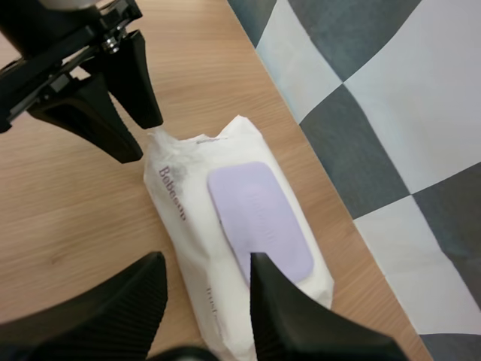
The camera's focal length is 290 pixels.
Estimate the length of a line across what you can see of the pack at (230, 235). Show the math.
Physical size ≈ 12.1 cm
Edges: (177, 255), (301, 209)
Size in pixels = √((301 - 177)² + (255 - 209)²) = 132 px
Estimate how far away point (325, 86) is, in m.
0.382
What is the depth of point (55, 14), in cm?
14.5
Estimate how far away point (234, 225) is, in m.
0.232
